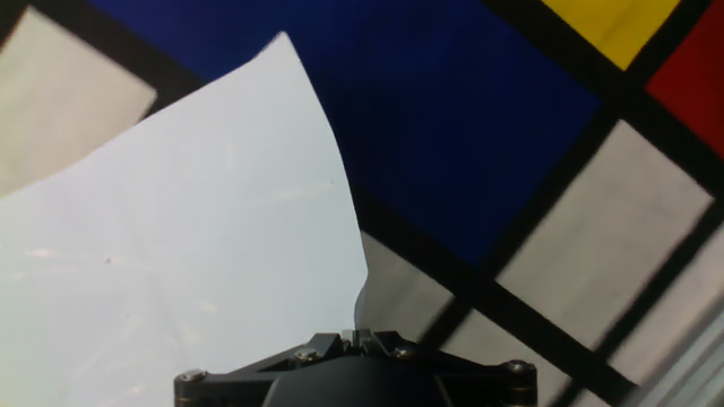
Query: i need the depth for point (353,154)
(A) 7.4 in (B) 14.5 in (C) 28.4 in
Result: (B)
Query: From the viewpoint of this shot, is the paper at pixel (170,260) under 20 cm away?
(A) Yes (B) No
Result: (B)
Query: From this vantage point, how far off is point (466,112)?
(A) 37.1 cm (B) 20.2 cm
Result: (A)
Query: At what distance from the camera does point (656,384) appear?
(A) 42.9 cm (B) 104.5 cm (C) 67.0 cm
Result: (A)
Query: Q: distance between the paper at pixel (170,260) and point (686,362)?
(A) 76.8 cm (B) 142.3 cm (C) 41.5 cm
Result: (C)
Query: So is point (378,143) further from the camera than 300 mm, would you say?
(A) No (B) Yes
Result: (B)
